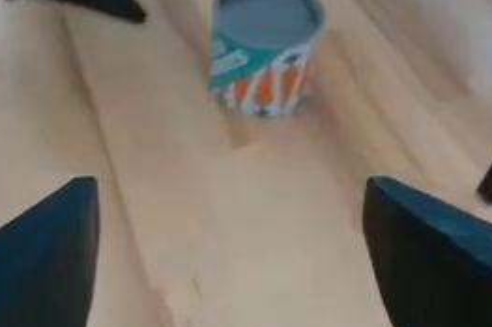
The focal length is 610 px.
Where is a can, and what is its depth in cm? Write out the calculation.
Location: (268, 14)
Opposite edges: (214, 45), (313, 49)
Span in the image = sqrt((313 - 214)^2 + (49 - 45)^2) = 99 px
Physical span: about 5.6 cm
Distance = focal length * physical span / span in the image = 610 * 5.6 / 99 = 34.5 cm
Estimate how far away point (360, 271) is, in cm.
30.1
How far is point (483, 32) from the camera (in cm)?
42.8
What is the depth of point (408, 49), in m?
0.414
